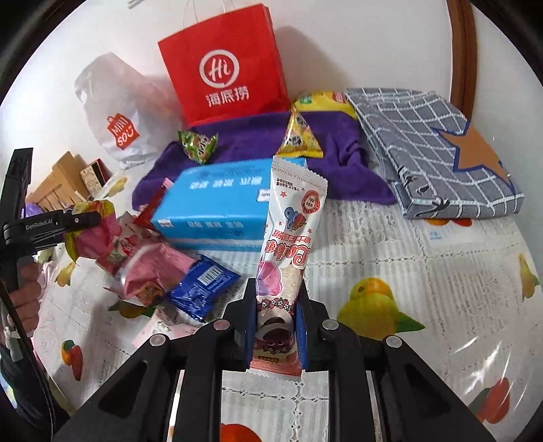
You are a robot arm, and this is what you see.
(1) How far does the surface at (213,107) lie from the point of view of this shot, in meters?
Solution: 0.375 m
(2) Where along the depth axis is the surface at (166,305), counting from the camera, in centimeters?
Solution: 18.4 cm
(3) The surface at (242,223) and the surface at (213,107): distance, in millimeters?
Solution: 344 mm
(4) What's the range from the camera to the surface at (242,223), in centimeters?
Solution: 17.2 cm
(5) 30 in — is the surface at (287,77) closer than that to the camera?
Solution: yes
